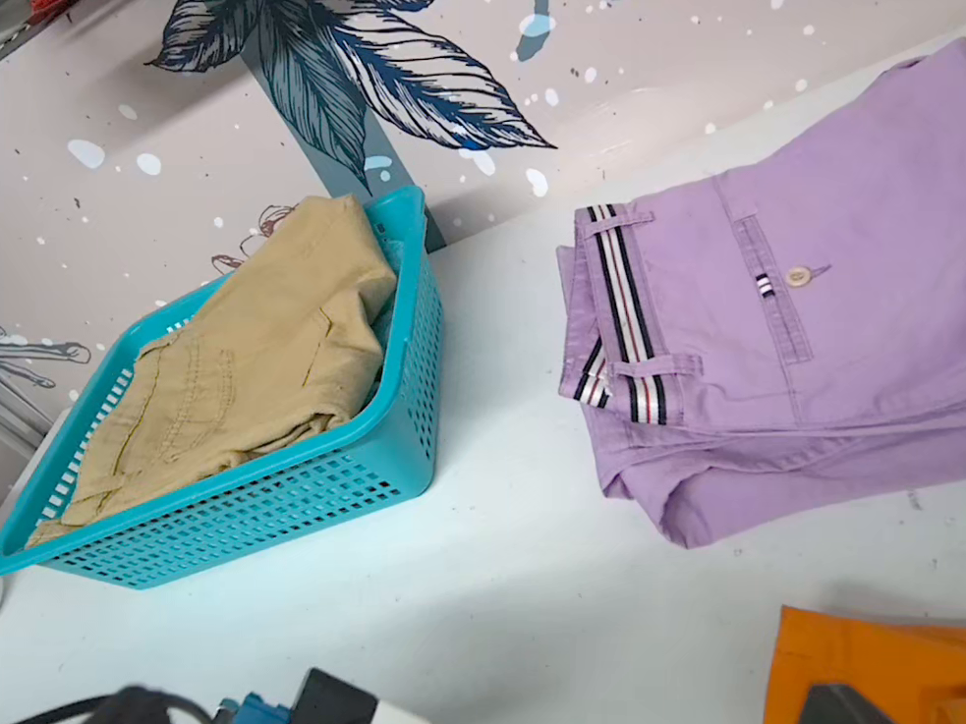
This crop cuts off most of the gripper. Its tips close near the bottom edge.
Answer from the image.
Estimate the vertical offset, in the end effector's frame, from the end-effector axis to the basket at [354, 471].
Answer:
The gripper's vertical error to the basket at [354, 471], expressed in its own frame, is 16.8 centimeters down.
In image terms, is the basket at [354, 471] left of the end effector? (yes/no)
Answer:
Yes
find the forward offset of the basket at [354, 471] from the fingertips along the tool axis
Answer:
To be level with the basket at [354, 471], the gripper must still advance 27.8 centimeters.
